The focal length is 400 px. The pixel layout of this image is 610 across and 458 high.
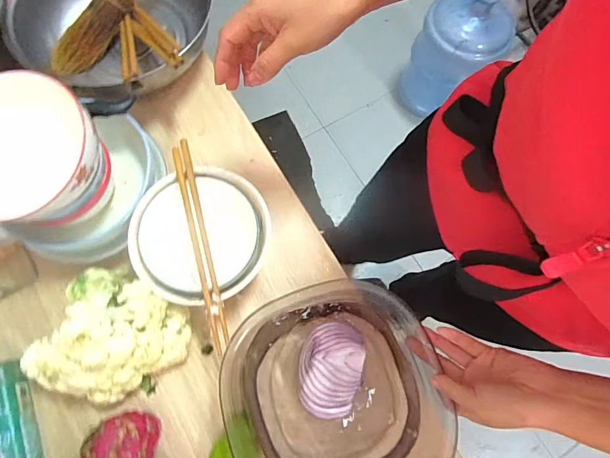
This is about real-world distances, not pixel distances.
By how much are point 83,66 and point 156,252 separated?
30.0 cm

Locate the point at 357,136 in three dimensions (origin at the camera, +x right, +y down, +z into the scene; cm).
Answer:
(18.2, -32.7, 137.5)

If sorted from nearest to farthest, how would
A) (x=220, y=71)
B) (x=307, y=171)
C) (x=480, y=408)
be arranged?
1. (x=220, y=71)
2. (x=480, y=408)
3. (x=307, y=171)

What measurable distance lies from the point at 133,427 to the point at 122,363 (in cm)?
6.3

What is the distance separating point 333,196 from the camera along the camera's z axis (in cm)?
131.8

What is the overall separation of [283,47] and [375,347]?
34.8cm

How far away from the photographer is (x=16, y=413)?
0.42m

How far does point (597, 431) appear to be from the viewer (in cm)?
31.4

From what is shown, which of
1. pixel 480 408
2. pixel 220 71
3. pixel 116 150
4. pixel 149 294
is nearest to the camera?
pixel 220 71

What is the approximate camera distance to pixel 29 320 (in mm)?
492

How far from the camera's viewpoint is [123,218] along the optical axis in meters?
0.46

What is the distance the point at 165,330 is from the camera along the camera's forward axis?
438 mm

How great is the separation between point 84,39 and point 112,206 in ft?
0.83

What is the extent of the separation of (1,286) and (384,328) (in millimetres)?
456

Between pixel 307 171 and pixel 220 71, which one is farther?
pixel 307 171

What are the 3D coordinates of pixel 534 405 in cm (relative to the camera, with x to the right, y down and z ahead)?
(18.7, 14.2, 34.2)

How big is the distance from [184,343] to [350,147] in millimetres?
1054

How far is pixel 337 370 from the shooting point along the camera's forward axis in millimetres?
425

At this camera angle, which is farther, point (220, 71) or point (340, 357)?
point (340, 357)

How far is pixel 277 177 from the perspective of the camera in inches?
21.45

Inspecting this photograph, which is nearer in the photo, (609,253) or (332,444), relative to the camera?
(609,253)

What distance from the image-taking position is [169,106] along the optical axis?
55.2 centimetres

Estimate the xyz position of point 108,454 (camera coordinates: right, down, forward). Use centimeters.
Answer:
(-19.1, 21.6, 39.8)
